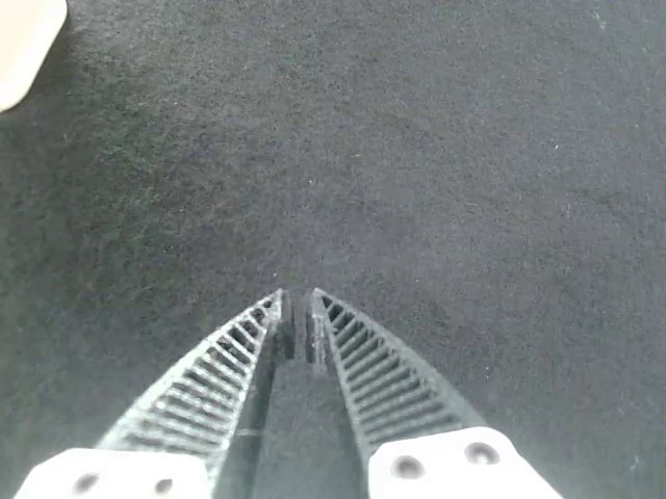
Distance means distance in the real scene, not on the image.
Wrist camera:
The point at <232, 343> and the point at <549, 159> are 175 mm apart.
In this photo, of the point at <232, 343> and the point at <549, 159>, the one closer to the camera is the point at <232, 343>.
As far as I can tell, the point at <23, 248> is 171 mm from the camera.
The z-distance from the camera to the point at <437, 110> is 219 mm.
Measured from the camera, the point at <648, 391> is 187 mm away.
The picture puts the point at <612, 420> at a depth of 181 mm.
